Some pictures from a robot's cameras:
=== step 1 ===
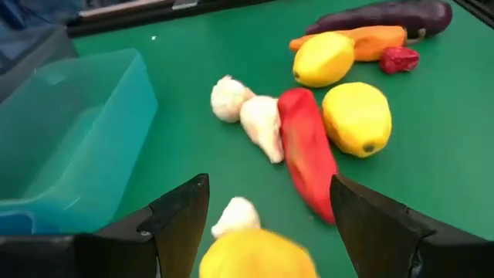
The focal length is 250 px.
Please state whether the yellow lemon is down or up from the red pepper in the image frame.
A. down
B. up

B. up

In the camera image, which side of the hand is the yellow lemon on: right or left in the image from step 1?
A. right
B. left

A. right

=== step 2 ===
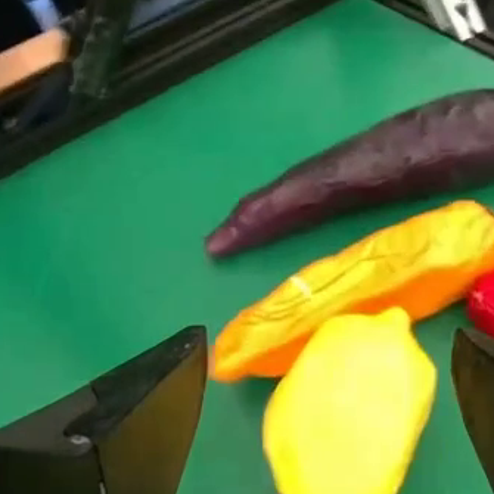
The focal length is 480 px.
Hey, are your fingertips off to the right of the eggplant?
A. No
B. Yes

A. No

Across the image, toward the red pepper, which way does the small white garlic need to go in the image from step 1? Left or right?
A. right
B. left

A. right

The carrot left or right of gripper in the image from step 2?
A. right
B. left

A. right

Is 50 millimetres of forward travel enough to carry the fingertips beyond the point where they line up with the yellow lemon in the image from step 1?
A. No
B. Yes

A. No

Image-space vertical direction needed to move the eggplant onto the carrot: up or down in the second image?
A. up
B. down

B. down

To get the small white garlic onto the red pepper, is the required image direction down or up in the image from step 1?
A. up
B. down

B. down

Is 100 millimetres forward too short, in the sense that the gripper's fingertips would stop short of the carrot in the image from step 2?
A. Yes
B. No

B. No

